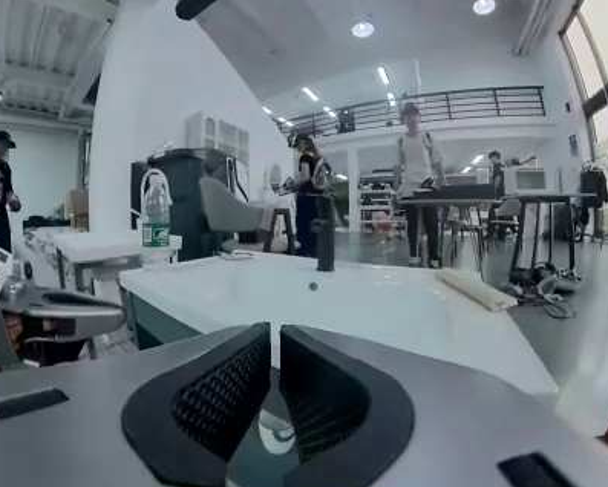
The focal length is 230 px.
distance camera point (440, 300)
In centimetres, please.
35.6 centimetres.
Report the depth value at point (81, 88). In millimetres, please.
1776 millimetres.
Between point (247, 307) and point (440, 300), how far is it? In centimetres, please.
30.3 centimetres.
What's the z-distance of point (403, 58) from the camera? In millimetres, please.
4769 millimetres.
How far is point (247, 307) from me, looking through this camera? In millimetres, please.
334 millimetres.
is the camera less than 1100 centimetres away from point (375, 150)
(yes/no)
Yes.
